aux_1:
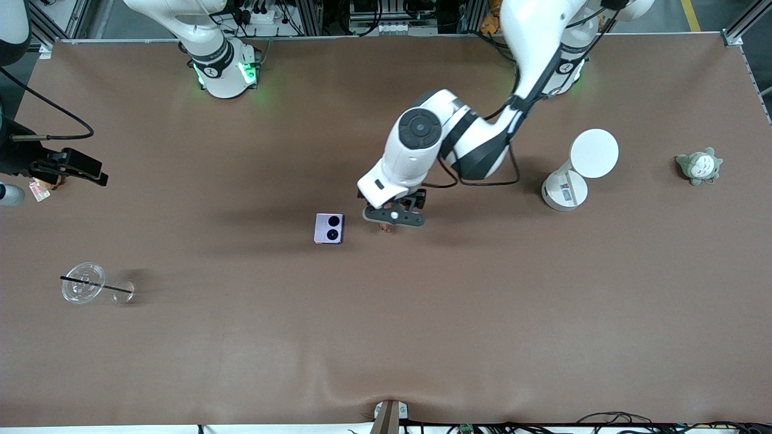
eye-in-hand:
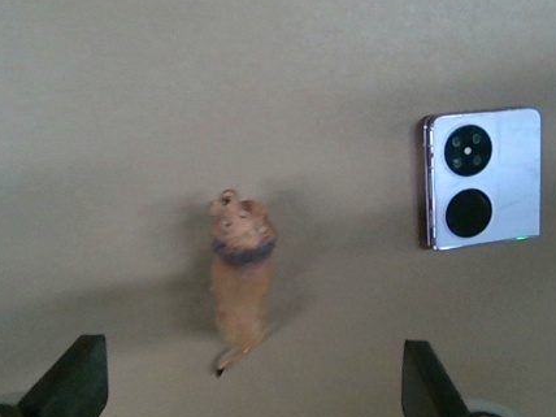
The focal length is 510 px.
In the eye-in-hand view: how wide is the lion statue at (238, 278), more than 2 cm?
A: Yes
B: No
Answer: A
